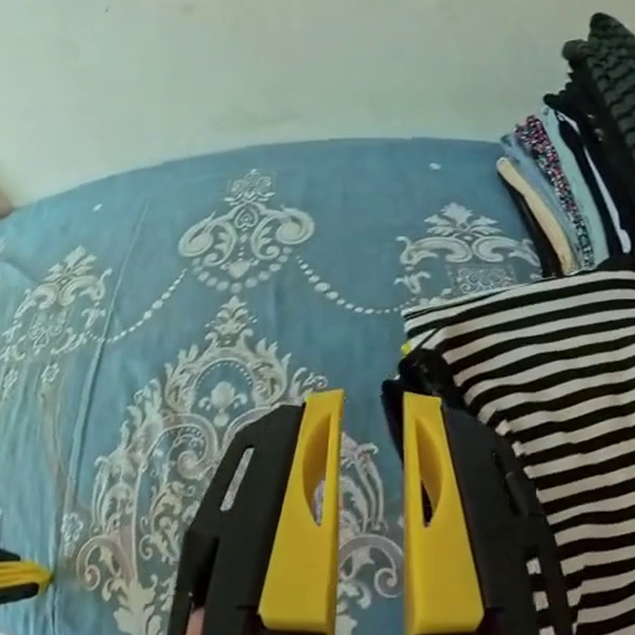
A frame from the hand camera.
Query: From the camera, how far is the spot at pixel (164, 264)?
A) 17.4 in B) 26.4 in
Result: B
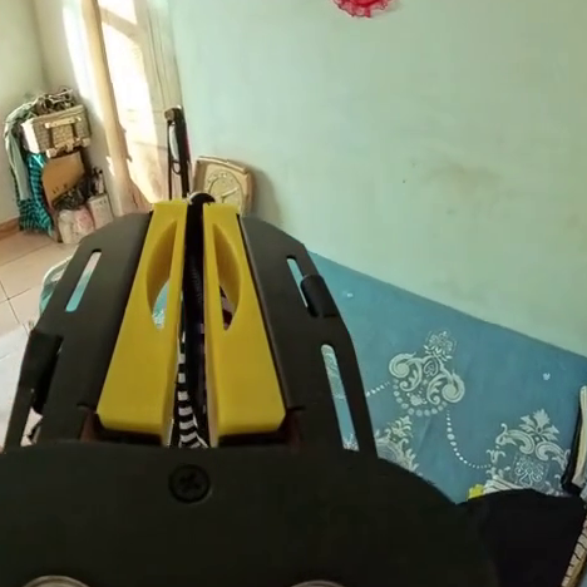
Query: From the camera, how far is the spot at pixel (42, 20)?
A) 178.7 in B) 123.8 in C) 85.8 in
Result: C
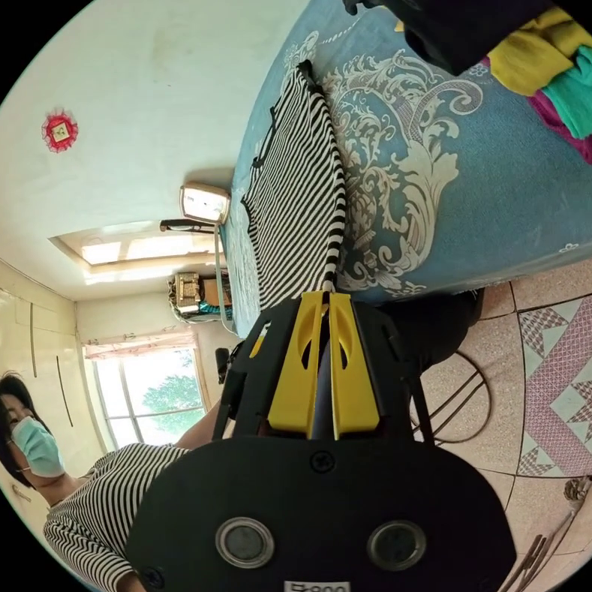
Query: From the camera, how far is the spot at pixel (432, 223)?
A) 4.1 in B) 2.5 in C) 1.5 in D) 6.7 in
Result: D
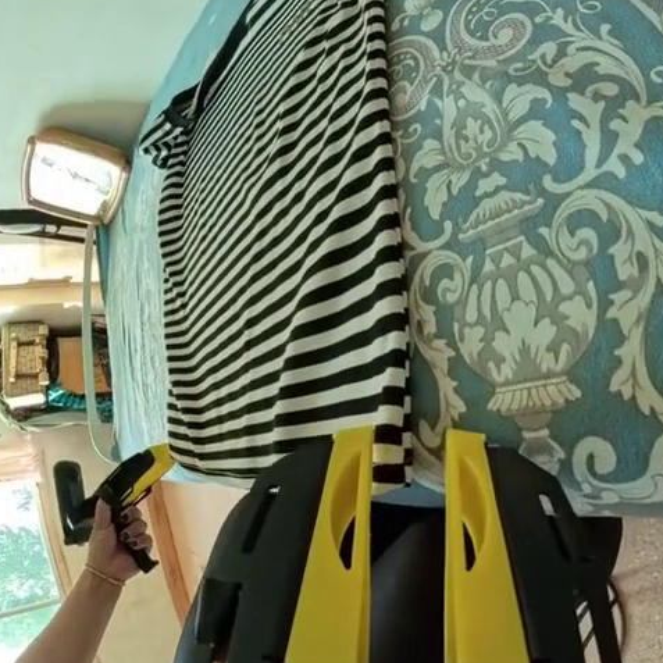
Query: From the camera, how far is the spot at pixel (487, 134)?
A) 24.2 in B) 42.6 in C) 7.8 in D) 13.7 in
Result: C
